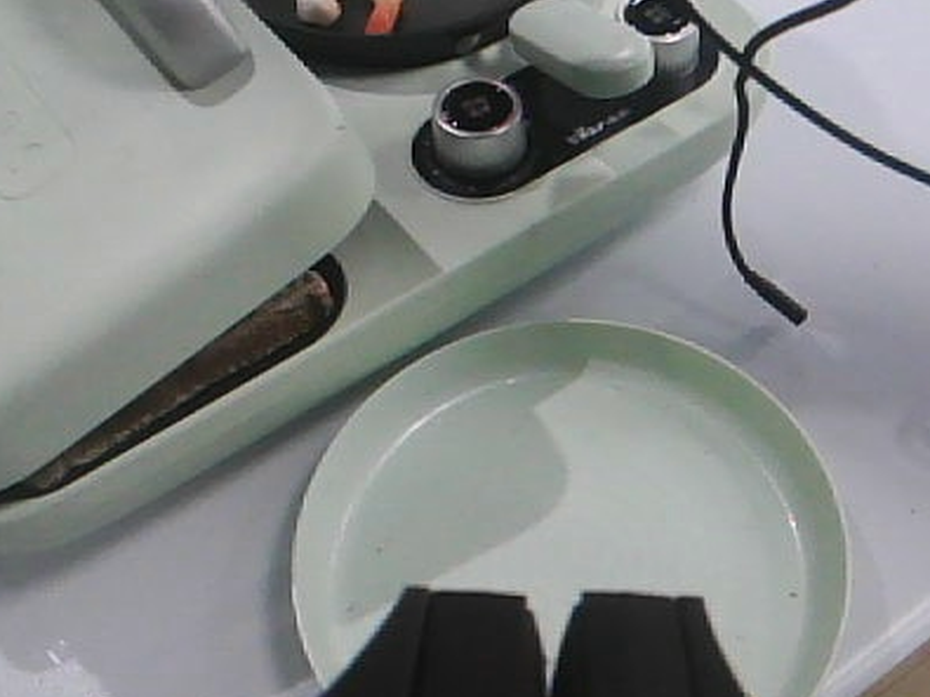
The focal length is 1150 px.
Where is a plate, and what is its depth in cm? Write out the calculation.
Location: (545, 465)
Endpoints: (311, 484), (846, 548)
Size in the image = √((846 - 311)² + (548 - 484)²) = 539 px
Physical size ≈ 18.3 cm
Depth = focal length × physical size / size in the image = 1150 × 18.3 / 539 = 39.0 cm
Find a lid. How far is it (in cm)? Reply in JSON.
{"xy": [38, 220], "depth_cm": 33.5}
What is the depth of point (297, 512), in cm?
41.2
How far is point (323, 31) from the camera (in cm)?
44.1
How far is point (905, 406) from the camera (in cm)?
43.5
